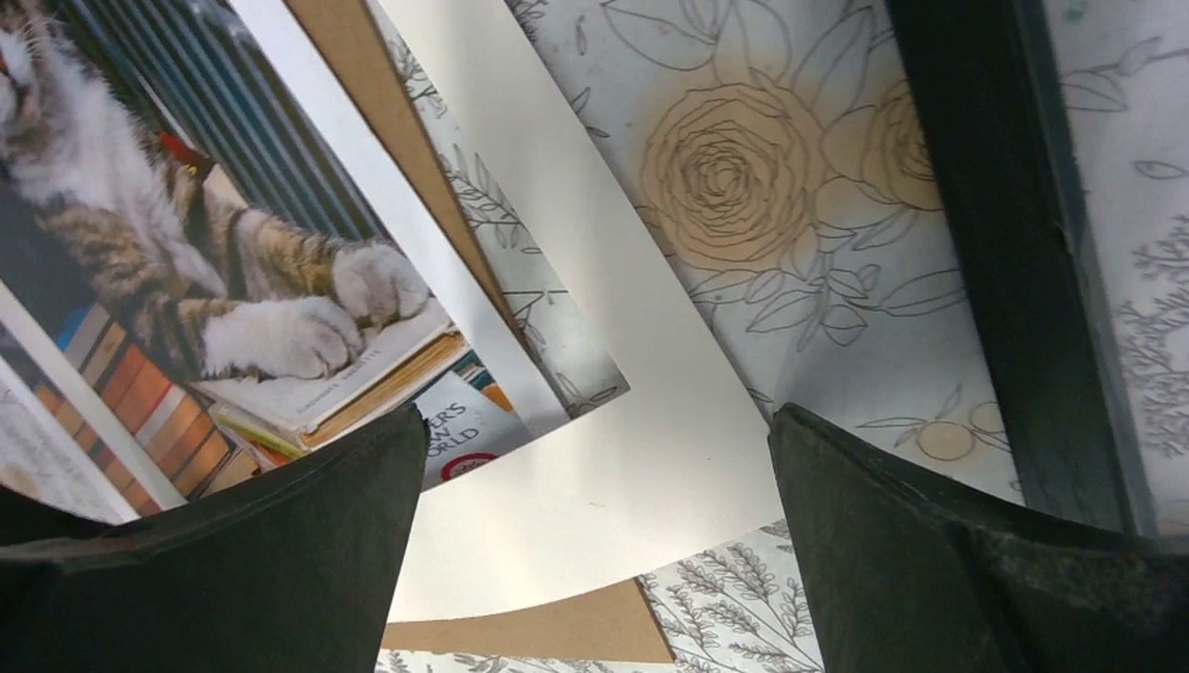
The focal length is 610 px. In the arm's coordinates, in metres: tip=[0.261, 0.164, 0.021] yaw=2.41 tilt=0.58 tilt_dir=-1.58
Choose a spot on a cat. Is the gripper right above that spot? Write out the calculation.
Cat: at (167, 225)
Going straight down, the gripper lands at: (624, 383)
Gap right in the picture ~ -0.170 m
Gap up in the picture ~ 0.029 m
Picture right, in the arm's axes = (cos(yaw), sin(yaw)) = (cos(2.41), sin(2.41)) = (-0.744, 0.668)
Picture up, in the arm's axes = (-sin(yaw), cos(yaw)) = (-0.668, -0.744)
Move = gap right * picture right + gap up * picture up = -0.170 * (-0.744, 0.668) + 0.029 * (-0.668, -0.744) = (0.107, -0.135) m
Goal = tip + move = (0.261, 0.164) + (0.107, -0.135) = (0.368, 0.029) m
Length of the move = sqrt(0.107**2 + (-0.135)**2) = 0.172 m
Lined up (within 0.02 m)? 0.172 >= 0.02, so no
